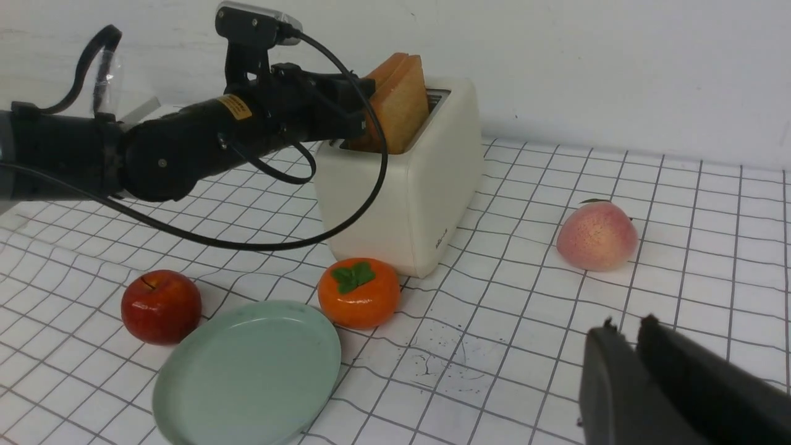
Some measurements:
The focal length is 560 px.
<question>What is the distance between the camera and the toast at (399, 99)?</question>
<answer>56.1 cm</answer>
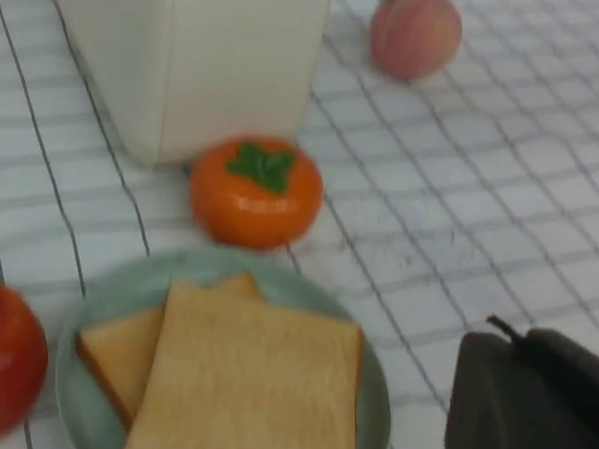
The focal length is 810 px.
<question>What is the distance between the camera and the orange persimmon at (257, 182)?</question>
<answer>51.8 cm</answer>
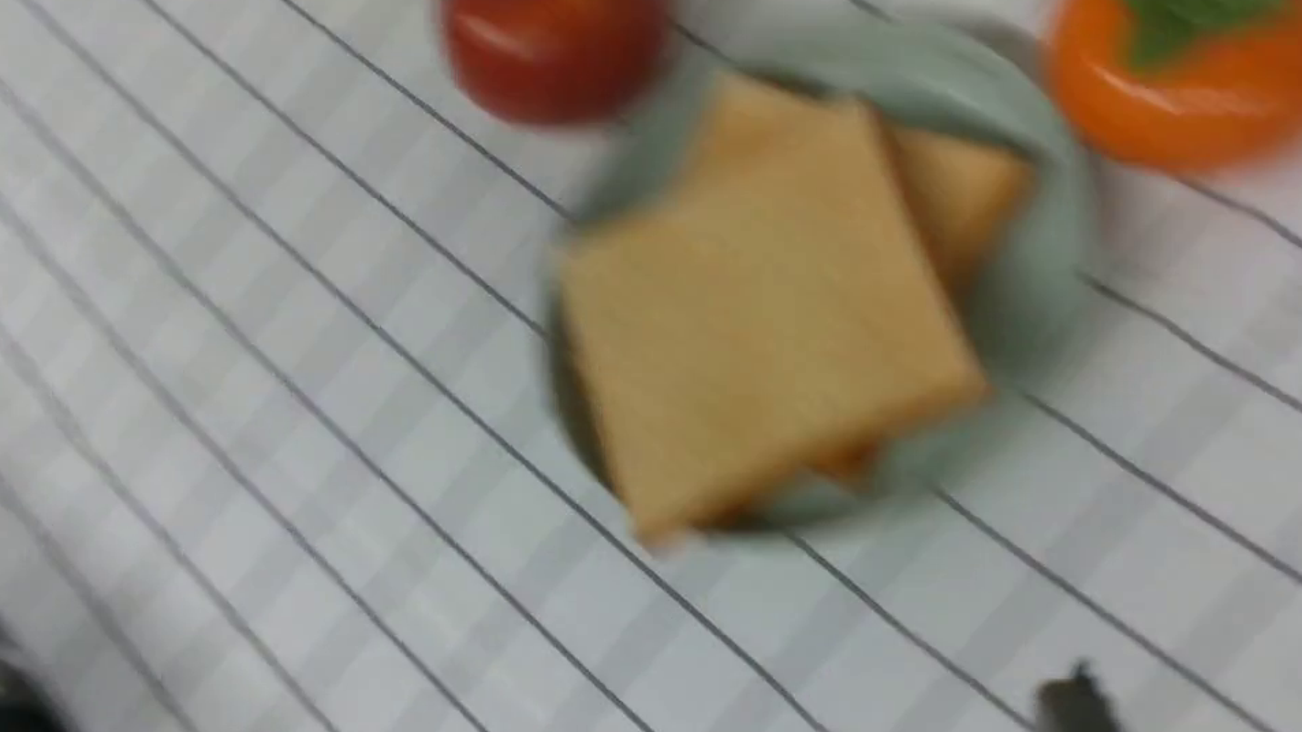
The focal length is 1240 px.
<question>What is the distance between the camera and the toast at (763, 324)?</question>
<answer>38.8 cm</answer>
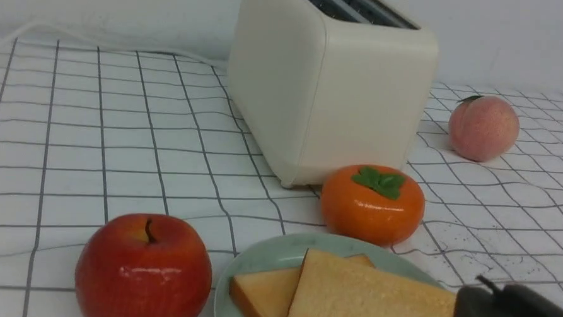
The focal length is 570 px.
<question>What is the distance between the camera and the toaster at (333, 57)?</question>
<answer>44.5 cm</answer>
